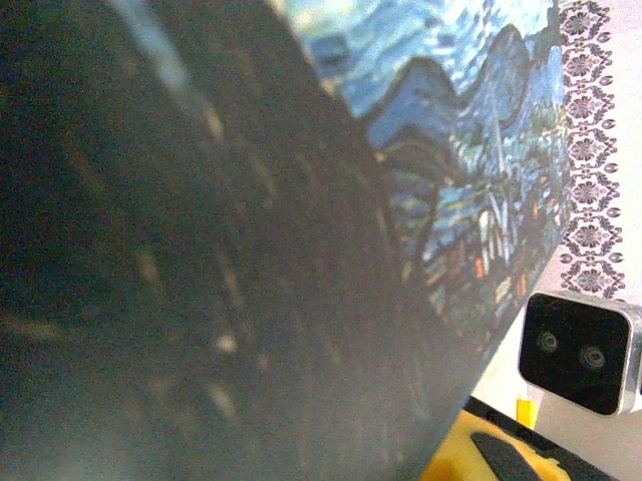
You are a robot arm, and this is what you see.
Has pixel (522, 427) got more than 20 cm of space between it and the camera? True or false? false
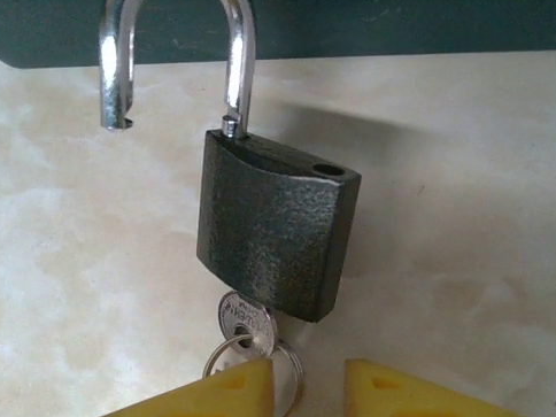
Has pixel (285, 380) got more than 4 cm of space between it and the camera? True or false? true
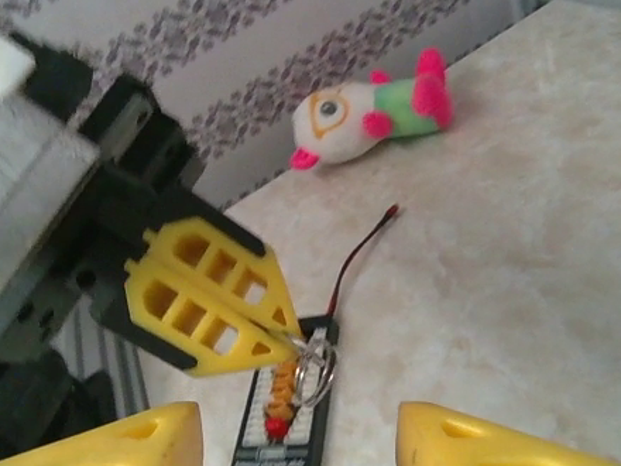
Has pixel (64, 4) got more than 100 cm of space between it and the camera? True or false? false
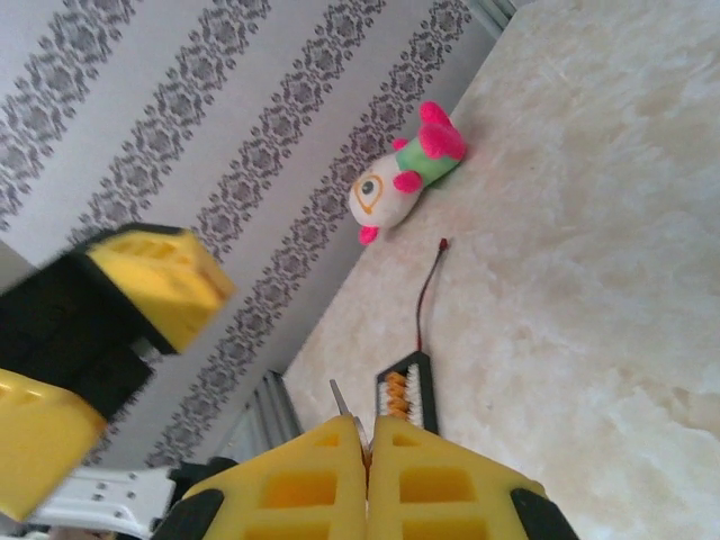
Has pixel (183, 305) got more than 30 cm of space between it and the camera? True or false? false
